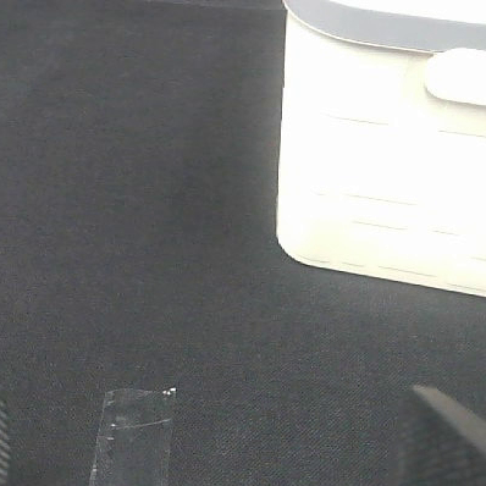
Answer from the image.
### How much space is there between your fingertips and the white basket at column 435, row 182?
roughly 289 mm

